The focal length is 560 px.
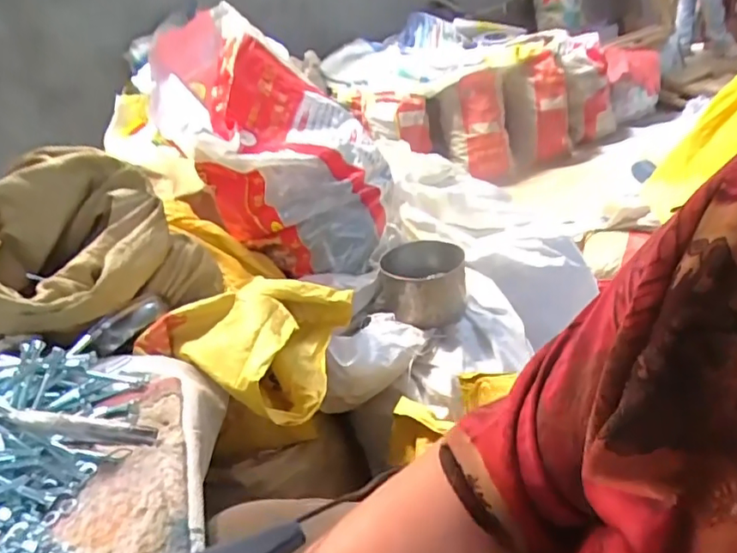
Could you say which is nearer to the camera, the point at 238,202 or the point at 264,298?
the point at 264,298

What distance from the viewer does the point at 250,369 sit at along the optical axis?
59.2 centimetres

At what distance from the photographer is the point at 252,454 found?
72.9 cm

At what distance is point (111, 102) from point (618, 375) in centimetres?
245.0

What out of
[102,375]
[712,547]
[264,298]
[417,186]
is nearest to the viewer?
[712,547]

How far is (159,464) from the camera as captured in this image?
0.462 meters

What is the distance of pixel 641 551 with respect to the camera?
0.641 ft

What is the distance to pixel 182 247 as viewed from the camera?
2.560ft

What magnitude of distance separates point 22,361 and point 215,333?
182 millimetres

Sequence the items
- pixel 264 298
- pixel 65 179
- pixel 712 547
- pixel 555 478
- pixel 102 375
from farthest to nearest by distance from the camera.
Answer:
pixel 65 179 → pixel 264 298 → pixel 102 375 → pixel 555 478 → pixel 712 547

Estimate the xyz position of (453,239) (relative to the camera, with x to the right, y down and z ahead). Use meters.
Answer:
(0.181, -0.079, 1.176)

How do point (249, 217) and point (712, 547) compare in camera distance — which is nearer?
point (712, 547)

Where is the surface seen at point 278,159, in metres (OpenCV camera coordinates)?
(-0.135, -0.176, 0.845)

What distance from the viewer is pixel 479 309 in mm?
920

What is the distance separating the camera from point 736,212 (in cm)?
20.1

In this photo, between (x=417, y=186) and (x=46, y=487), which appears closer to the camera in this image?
(x=46, y=487)

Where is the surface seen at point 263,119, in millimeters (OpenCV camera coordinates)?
(-174, -260, 935)

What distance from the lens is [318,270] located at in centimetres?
97.4

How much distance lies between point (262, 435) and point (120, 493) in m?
0.300

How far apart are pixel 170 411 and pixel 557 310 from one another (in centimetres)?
89.7

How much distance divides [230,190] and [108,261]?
0.262 meters

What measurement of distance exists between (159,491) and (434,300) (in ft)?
1.690

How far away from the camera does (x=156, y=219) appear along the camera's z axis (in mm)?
759
